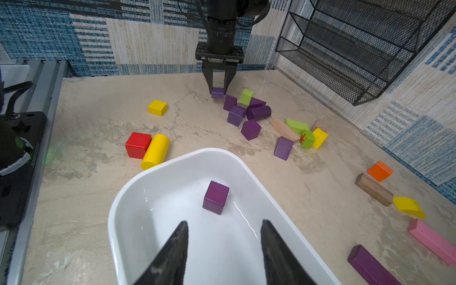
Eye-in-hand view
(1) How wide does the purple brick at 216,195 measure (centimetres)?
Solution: 2.9 centimetres
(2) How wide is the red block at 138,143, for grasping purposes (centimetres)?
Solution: 3.4 centimetres
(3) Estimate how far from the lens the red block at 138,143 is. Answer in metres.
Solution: 0.258 metres
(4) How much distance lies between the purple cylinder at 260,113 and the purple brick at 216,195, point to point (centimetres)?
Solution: 24.1 centimetres
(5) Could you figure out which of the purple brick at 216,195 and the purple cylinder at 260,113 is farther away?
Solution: the purple cylinder
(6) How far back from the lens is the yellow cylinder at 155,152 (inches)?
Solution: 10.0 inches
